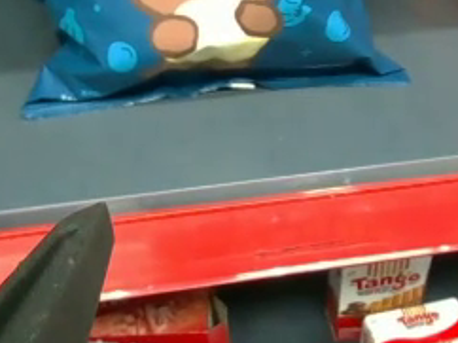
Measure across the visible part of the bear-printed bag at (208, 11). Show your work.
Physical size ~ 16.8 cm
Edges: (52, 11), (364, 11)
Size in the image = 364 - 52 = 312 px
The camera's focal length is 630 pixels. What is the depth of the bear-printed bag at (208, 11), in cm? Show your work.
Distance from the camera = focal length * physical size / size in the image = 630 * 16.8 / 312 = 33.9 cm
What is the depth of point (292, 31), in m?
0.330
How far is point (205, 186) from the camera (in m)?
0.312
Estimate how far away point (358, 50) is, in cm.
36.2
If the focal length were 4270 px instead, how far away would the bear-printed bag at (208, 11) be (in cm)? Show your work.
Distance from the camera = focal length * physical size / size in the image = 4270 * 16.8 / 312 = 229.9 cm
